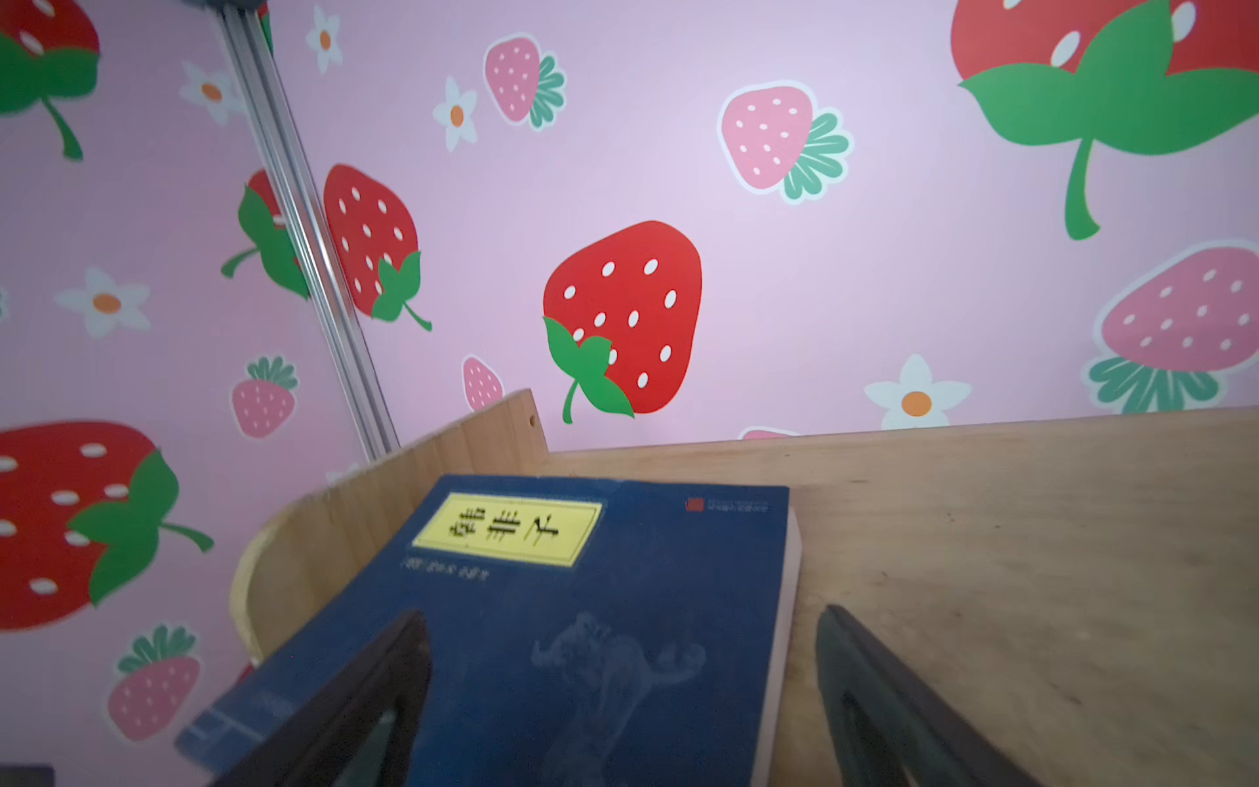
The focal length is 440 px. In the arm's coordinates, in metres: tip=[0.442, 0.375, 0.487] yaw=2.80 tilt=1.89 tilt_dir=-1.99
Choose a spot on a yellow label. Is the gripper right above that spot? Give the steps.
Yellow label: pixel (509, 529)
Going straight down, the gripper lands at: (650, 766)
Error right in the picture ≈ -0.051 m
Error up in the picture ≈ 0.095 m
Picture right, in the arm's axes = (cos(yaw), sin(yaw)) = (cos(2.80), sin(2.80)) = (-0.942, 0.335)
Picture up, in the arm's axes = (-sin(yaw), cos(yaw)) = (-0.335, -0.942)
Move = error right · picture right + error up · picture up = -0.051 · (-0.942, 0.335) + 0.095 · (-0.335, -0.942) = (0.016, -0.107) m
Goal = tip + move = (0.442, 0.375) + (0.016, -0.107) = (0.458, 0.268) m
Length of the move = √(0.016² + (-0.107)²) = 0.108 m
Lined up (within 0.02 m)? 0.108 ≥ 0.02, so no
